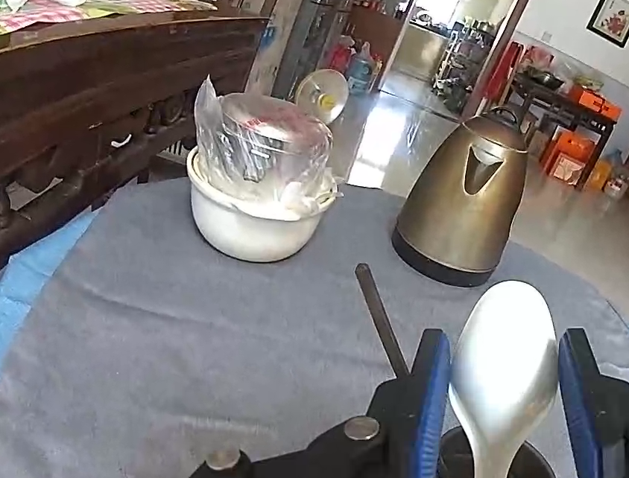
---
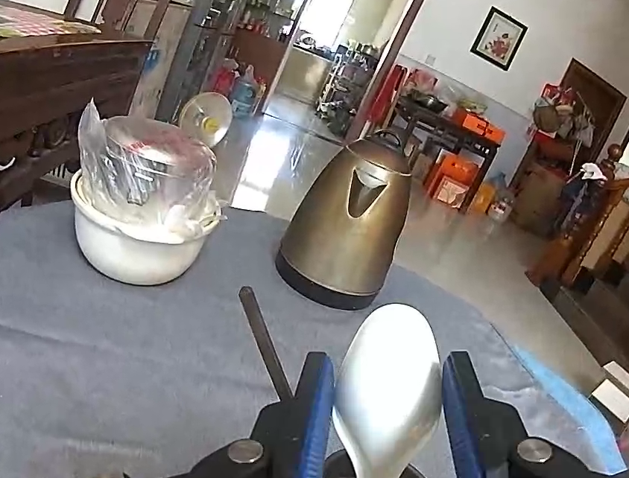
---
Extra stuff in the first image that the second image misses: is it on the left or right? Left
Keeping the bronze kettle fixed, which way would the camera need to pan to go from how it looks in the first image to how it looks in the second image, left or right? Right
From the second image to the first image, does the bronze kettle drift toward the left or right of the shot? Right
